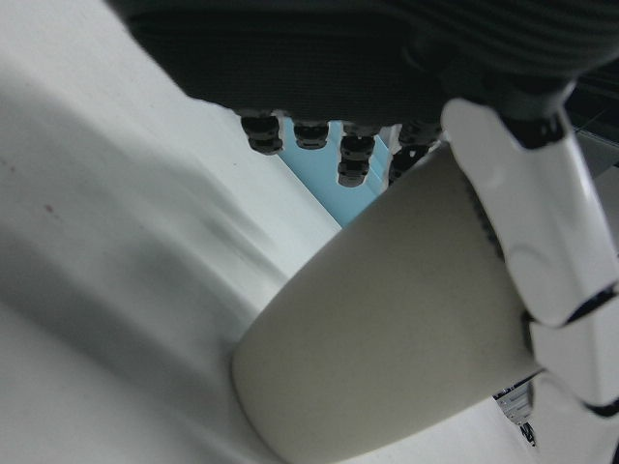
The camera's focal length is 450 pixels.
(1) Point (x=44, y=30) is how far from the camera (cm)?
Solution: 21.4 centimeters
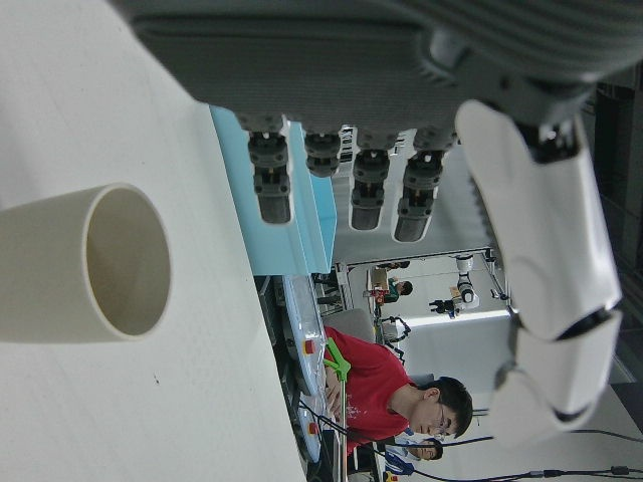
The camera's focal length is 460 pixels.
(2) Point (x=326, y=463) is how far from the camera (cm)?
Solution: 121.3 centimeters
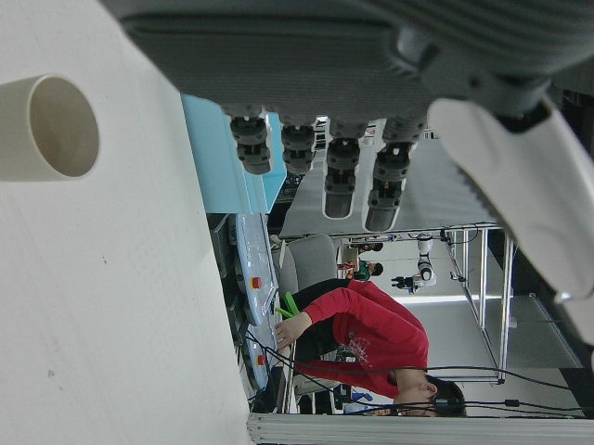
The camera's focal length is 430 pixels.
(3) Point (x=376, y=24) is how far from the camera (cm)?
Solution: 7.0 centimeters
